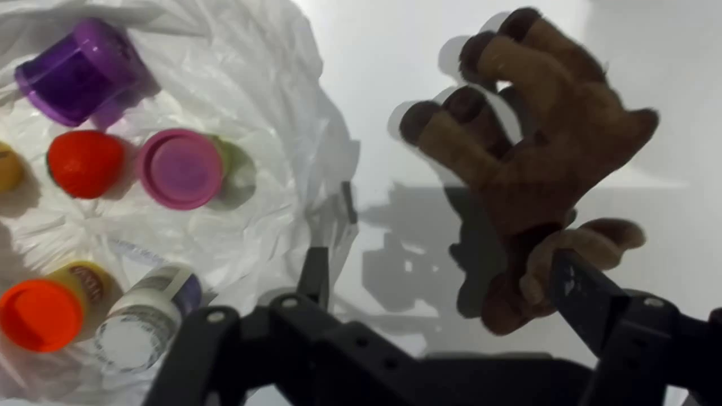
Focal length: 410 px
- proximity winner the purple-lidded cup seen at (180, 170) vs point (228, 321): point (228, 321)
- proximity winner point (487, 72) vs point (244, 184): point (487, 72)
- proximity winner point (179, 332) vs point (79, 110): point (179, 332)
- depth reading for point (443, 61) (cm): 30.0
